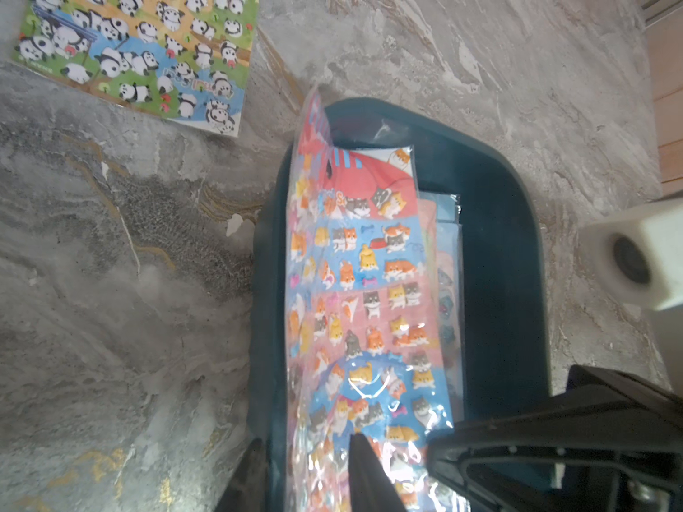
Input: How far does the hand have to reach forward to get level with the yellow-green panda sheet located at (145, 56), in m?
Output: Approx. 0.117 m.
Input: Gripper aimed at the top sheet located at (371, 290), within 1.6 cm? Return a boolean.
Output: false
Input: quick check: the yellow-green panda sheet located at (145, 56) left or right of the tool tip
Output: Left, no doubt.
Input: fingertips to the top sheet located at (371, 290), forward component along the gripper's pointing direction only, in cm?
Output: I'd say 6.7 cm.
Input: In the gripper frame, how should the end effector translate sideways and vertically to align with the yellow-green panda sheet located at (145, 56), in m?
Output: Move 0.080 m to the left and 0.111 m up.
